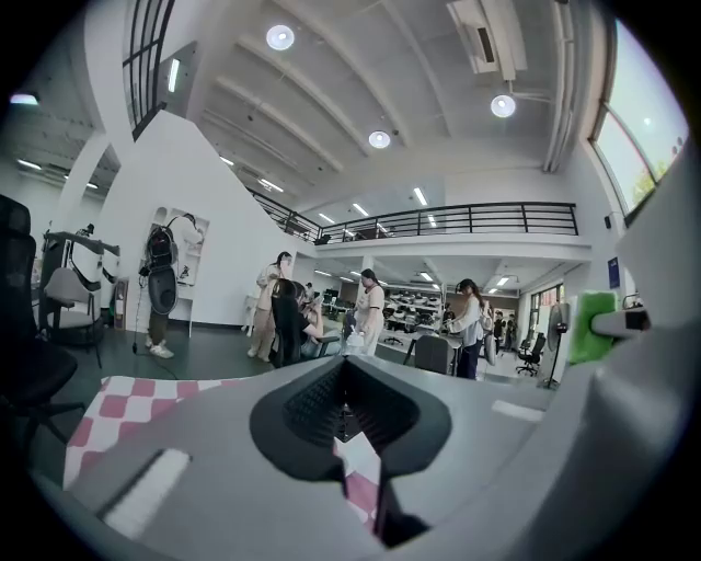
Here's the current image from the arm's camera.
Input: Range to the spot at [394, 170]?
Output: It's about 4.74 m away.
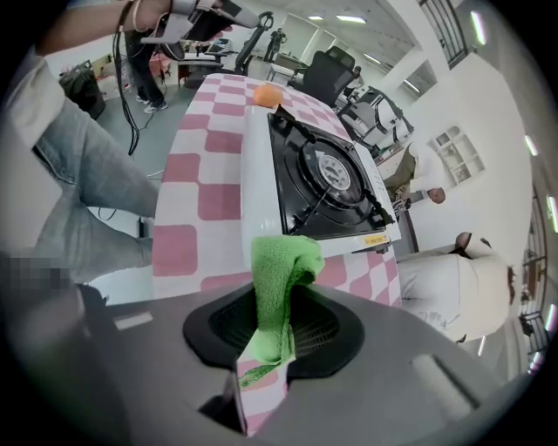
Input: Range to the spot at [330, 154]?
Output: It's about 0.21 m away.
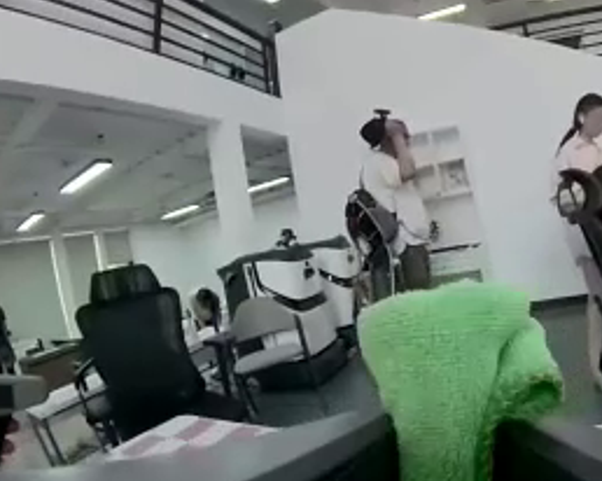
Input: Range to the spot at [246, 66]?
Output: It's about 4.32 m away.
